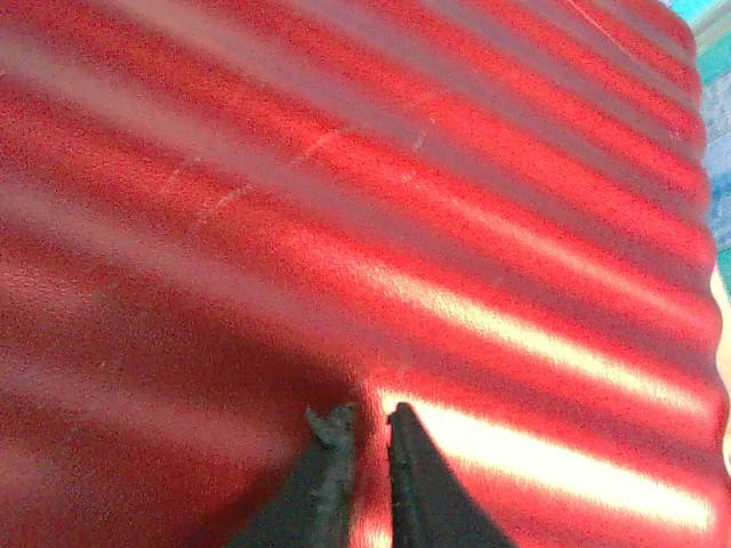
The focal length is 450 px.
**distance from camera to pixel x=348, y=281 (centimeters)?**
10.3

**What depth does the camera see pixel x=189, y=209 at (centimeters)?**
9.3

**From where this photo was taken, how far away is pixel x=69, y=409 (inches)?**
3.0

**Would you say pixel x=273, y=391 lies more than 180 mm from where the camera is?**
No.

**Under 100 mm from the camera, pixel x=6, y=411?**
Yes.

